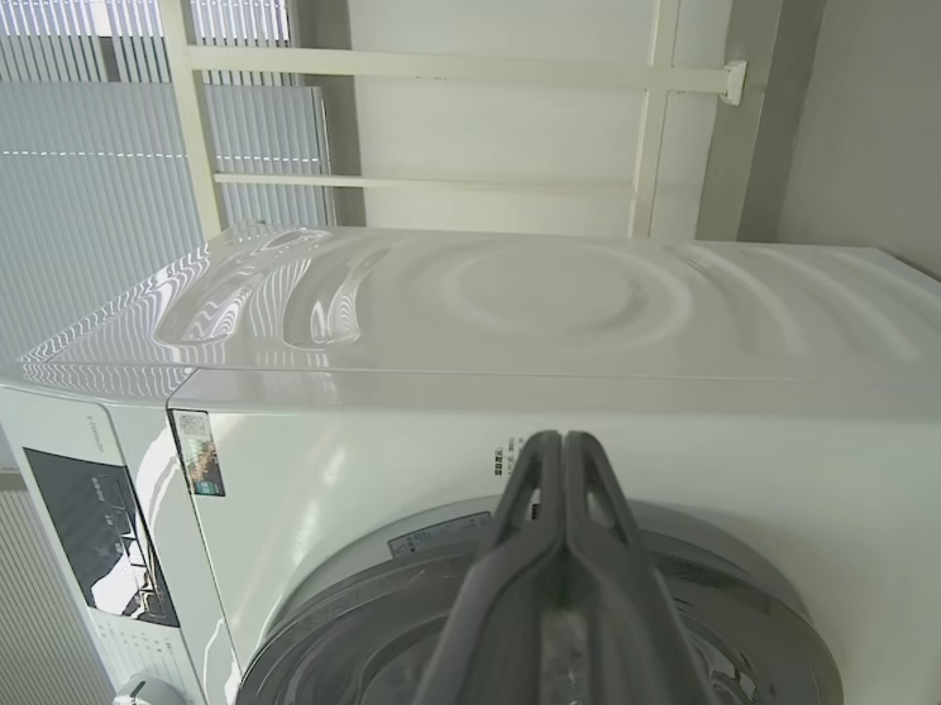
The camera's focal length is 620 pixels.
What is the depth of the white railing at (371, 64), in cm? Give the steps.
True size ≈ 90.4 cm
Edges: (170, 65), (743, 64)
Size in the image = √((743 − 170)² + (65 − 64)²) = 573 px
Depth = focal length × true size / size in the image = 620 × 90.4 / 573 = 97.8 cm
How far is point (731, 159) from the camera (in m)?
1.031
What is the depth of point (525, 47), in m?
1.057
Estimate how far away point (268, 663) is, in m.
0.380
